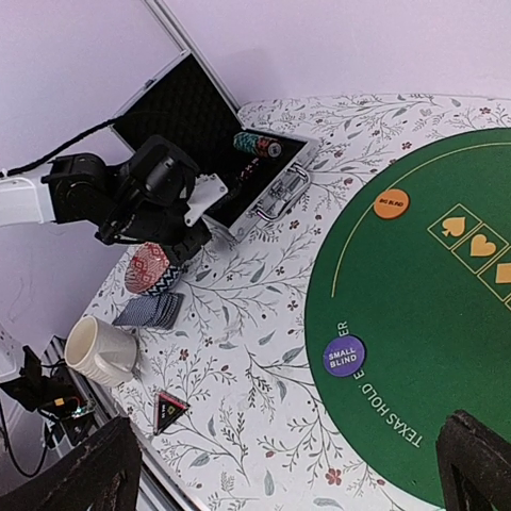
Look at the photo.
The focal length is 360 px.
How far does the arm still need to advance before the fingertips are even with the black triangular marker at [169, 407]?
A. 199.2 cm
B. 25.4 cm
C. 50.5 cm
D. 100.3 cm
B. 25.4 cm

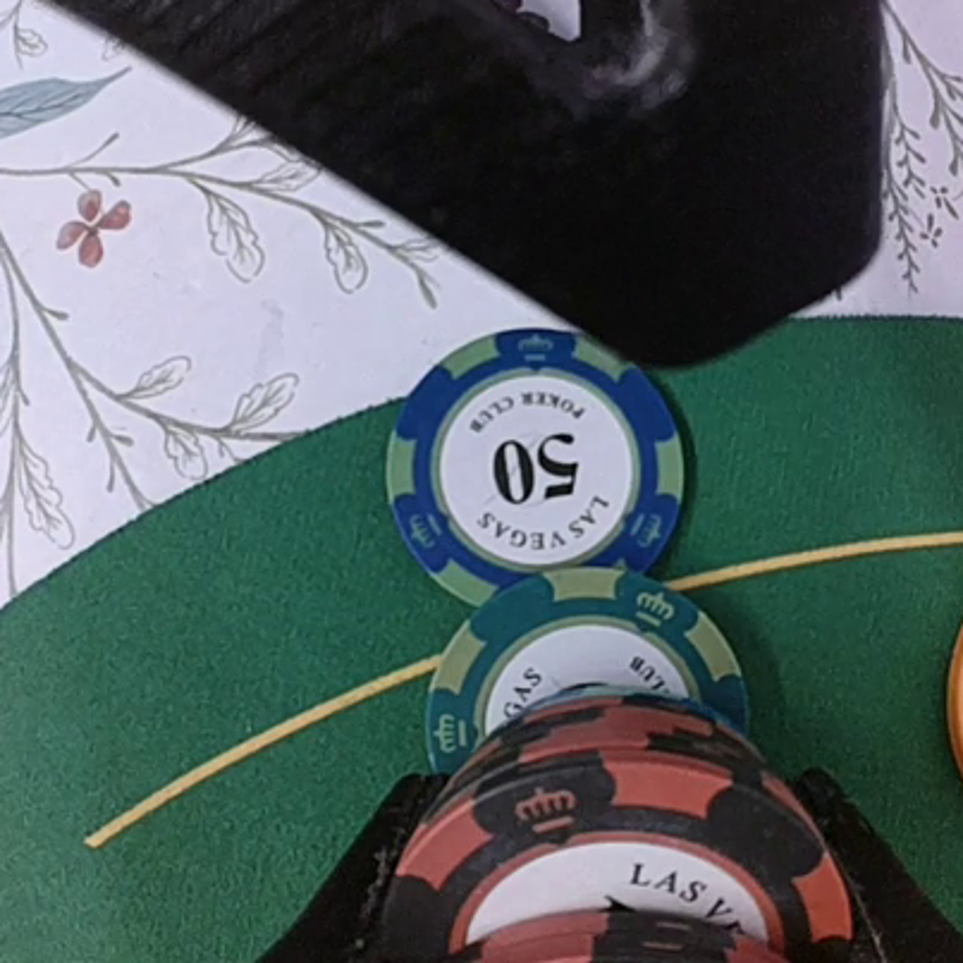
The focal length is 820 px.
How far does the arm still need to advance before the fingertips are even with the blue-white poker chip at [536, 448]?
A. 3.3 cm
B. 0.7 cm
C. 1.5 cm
A. 3.3 cm

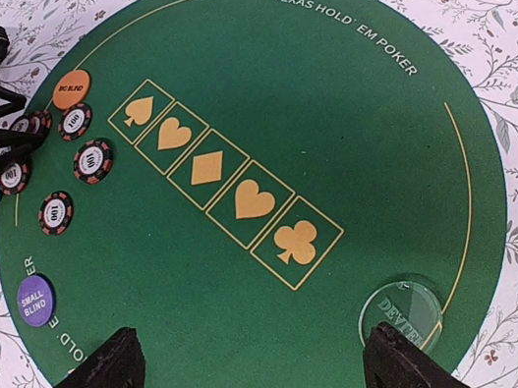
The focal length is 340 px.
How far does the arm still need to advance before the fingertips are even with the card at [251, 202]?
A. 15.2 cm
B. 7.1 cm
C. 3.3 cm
A. 15.2 cm

